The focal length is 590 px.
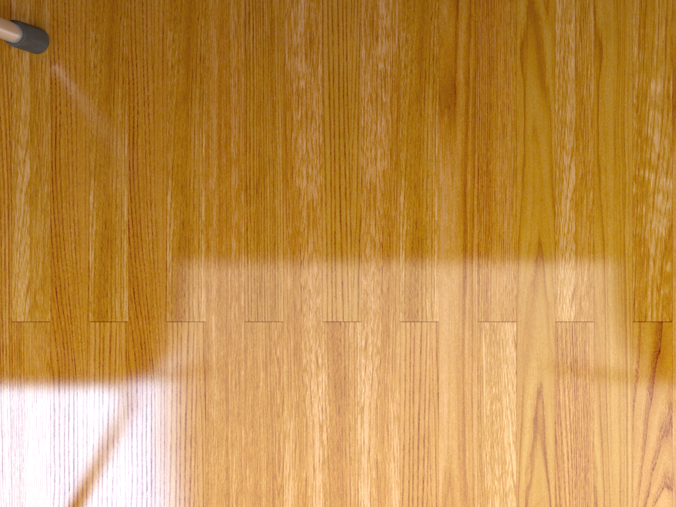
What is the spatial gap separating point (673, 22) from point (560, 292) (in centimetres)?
20

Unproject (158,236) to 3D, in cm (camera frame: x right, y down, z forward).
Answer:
(-12, -1, 39)

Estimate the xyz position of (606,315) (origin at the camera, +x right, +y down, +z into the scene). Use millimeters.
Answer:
(180, 42, 393)

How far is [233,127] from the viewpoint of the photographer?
39 centimetres

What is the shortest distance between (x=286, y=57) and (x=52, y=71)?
157 millimetres

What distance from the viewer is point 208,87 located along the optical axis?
392 mm

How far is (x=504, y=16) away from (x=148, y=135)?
25cm

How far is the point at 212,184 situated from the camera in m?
0.39

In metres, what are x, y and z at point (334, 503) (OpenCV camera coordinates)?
(0.00, 0.17, 0.39)

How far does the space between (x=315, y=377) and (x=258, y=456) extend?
7 cm

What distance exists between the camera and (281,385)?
0.39m

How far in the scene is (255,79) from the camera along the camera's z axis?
39cm

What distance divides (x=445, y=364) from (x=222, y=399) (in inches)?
6.0

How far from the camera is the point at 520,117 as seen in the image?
392mm

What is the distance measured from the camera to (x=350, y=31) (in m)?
0.39

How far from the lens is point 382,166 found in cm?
39

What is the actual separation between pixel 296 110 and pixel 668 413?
32 cm

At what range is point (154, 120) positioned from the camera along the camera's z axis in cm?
39
